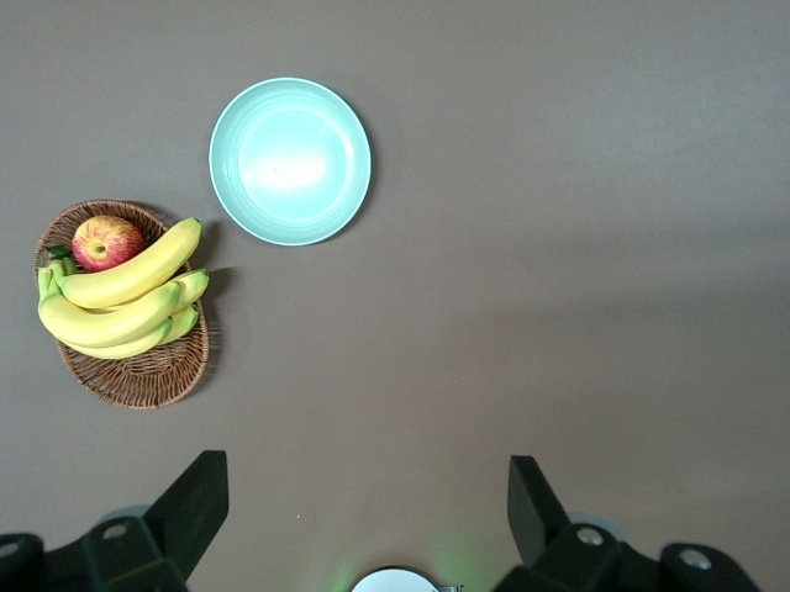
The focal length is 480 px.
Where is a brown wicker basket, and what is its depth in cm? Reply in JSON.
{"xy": [152, 379], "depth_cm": 65.9}
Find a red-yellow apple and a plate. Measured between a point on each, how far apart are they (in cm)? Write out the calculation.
Red-yellow apple: at (105, 241), depth: about 56.1 cm
Plate: at (289, 151), depth: about 59.6 cm
Difference in the image plane: about 24.0 cm
Depth difference = 59.6 - 56.1 = 3.5 cm
Straight-line distance = sqrt(difference in the image plane^2 + depth difference^2) = sqrt(24.0^2 + 3.5^2) = 24.3 cm
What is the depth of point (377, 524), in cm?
71.0
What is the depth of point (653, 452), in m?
0.674
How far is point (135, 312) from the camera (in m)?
0.545
